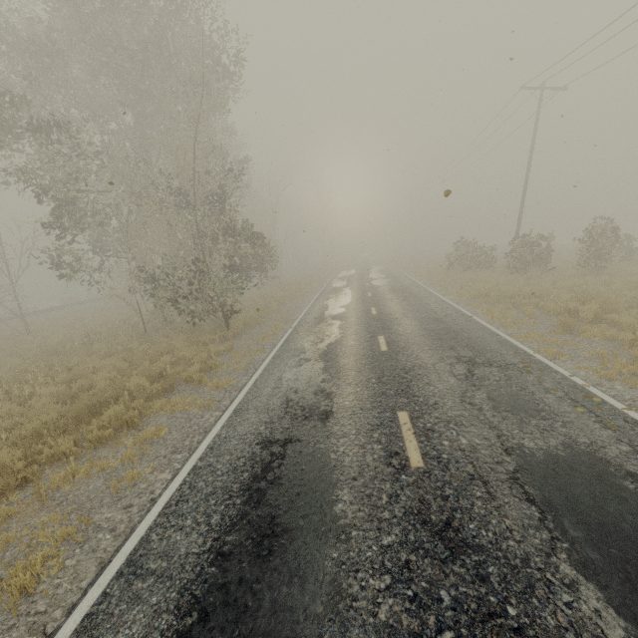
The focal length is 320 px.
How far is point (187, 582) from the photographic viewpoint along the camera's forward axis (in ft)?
10.8

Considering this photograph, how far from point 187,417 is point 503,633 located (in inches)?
259

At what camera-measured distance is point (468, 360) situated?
7.90 m

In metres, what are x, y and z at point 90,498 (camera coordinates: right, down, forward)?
(-3.61, 2.84, 5.03)

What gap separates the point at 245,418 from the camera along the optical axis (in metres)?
6.55

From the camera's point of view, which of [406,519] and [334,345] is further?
[334,345]

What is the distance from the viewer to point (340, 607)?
111 inches

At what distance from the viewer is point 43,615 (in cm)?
334

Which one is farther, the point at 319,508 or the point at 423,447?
the point at 423,447

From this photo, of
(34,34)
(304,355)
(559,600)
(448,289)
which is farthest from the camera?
(448,289)

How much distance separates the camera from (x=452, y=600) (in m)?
2.76

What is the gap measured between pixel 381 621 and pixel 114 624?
2.49 meters

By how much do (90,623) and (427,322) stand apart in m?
11.0

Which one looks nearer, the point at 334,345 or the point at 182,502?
the point at 182,502

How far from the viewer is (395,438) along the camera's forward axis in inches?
201

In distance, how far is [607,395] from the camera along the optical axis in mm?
5832

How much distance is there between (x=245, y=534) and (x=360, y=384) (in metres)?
4.08

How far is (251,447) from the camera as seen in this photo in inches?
216

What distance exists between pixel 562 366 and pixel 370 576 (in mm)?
6895

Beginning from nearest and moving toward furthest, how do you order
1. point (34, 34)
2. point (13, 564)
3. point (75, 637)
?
point (75, 637) < point (13, 564) < point (34, 34)

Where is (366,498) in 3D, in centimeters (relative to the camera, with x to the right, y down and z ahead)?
(59, 225, 398)

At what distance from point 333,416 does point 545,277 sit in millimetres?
18622
